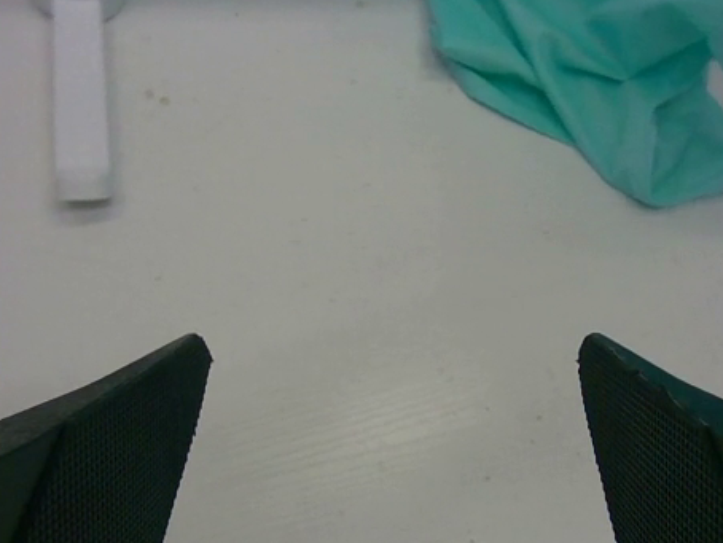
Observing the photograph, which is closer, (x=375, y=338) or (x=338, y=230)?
(x=375, y=338)

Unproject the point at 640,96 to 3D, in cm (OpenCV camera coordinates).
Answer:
(20.8, -13.1, 44.5)

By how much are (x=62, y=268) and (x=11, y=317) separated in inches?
1.46

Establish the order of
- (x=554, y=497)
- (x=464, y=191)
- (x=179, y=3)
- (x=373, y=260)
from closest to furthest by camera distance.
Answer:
(x=554, y=497) → (x=373, y=260) → (x=464, y=191) → (x=179, y=3)

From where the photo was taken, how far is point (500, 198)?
0.44 m

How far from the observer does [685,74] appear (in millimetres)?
433

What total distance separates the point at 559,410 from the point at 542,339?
4.6 centimetres

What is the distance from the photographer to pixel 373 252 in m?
0.40

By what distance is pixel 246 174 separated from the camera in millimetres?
416

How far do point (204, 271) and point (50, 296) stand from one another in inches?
3.29

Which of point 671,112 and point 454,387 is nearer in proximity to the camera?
point 454,387

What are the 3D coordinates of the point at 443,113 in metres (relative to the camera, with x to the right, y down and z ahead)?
(0.062, -0.119, 0.467)

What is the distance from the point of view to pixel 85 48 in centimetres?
41.7

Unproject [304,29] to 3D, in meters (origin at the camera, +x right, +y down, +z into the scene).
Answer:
(-0.043, -0.186, 0.483)

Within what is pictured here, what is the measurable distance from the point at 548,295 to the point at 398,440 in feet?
0.47

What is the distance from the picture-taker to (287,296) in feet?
1.25

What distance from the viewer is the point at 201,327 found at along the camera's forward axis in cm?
36.5

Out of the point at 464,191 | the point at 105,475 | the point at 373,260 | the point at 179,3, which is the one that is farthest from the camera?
the point at 179,3

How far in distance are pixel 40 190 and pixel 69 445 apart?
338 millimetres

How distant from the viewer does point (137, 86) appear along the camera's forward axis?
0.43 meters

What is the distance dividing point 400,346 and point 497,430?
3.02 inches

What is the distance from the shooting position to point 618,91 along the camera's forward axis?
0.46 metres
